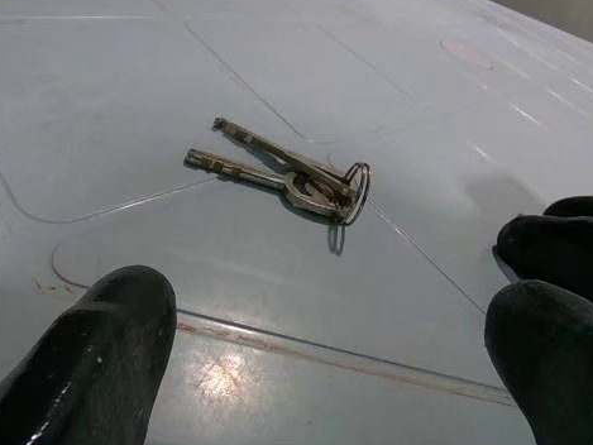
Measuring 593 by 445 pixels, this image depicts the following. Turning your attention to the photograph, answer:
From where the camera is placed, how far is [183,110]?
191 mm

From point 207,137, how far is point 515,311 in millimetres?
124

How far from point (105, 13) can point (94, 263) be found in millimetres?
159

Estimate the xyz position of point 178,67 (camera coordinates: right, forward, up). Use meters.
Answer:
(-0.049, 0.218, 0.065)

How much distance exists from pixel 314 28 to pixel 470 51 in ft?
0.621

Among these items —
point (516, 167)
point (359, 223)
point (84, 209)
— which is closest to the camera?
point (84, 209)

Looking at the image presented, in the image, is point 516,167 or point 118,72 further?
point 516,167

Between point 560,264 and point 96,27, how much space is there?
0.674ft

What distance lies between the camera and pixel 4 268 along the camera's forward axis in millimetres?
111

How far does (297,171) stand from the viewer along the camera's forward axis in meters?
0.181

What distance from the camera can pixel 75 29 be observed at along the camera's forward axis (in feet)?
0.693

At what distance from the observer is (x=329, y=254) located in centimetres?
15.5

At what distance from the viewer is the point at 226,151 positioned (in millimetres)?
179

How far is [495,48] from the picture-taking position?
50.9 cm

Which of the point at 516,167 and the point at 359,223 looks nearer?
the point at 359,223

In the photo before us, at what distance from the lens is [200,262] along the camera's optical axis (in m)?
0.134

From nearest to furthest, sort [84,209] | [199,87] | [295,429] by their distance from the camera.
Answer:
[295,429]
[84,209]
[199,87]

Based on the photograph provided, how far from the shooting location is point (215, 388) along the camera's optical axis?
4.22 inches

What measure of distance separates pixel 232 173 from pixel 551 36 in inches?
27.28

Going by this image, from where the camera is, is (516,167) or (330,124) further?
(516,167)

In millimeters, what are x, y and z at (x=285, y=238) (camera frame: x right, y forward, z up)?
(-3, 155, -5)

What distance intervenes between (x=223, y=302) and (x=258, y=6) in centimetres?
25.4

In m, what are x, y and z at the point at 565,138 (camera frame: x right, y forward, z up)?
(0.187, 0.354, 0.058)
